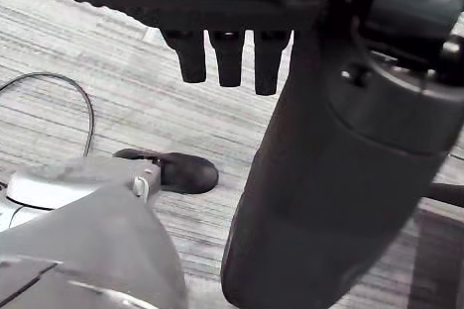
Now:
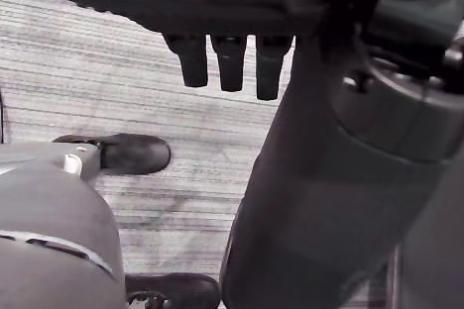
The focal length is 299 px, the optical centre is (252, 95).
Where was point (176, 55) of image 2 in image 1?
moved
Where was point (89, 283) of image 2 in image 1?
out of view
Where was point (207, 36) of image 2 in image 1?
on the gripper
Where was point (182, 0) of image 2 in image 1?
on the gripper
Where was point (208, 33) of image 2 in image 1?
on the gripper
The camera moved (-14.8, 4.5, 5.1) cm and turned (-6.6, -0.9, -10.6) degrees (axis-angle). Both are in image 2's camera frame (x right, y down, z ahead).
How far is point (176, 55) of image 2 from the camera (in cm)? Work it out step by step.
Same point in image 1: it moved, so can't triangulate
Depth by eye ≈ 7.5 cm
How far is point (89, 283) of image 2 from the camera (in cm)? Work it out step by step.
Same point in image 1: out of view, so can't triangulate
Depth by eye ≈ 34.5 cm
